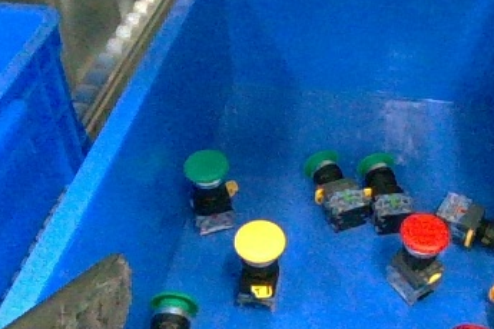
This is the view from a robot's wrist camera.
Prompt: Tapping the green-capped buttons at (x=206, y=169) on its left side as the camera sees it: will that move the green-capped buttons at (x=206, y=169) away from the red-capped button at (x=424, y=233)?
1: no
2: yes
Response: 1

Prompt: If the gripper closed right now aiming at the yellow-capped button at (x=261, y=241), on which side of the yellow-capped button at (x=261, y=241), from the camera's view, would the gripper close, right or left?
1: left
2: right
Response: 2

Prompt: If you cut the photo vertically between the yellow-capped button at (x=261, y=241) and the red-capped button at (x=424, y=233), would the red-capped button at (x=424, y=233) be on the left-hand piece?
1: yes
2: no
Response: 2

